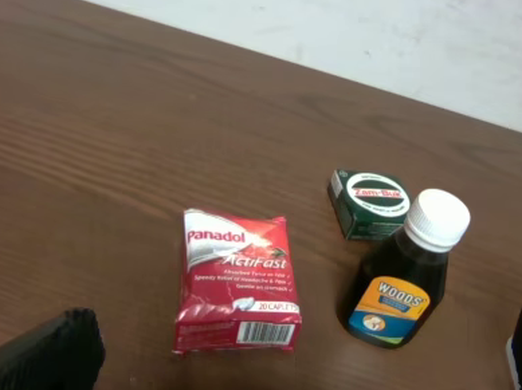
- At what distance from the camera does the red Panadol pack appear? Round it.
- roughly 24 cm
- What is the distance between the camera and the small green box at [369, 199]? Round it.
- roughly 36 cm
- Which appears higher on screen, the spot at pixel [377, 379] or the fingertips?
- the fingertips
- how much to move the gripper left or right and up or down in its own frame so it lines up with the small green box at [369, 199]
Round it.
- right: 6 cm and down: 10 cm
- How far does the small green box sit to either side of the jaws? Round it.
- right: 6 cm
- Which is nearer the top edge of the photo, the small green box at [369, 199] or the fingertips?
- the small green box at [369, 199]
